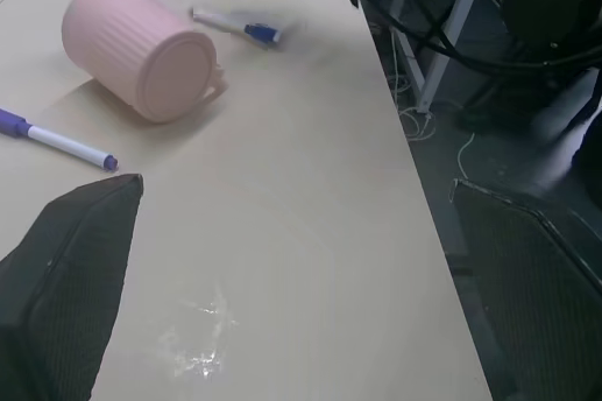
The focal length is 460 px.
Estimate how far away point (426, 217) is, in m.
0.30
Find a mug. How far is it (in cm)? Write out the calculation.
Location: (134, 53)
Opposite edges: (107, 88), (168, 8)
Apparent span = √((168 - 107)² + (88 - 8)²) = 101 px
Actual span ≈ 7.1 cm
Depth = focal length · actual span / apparent span = 460 · 7.1 / 101 = 32.3 cm
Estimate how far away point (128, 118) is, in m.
0.35
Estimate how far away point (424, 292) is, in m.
0.26
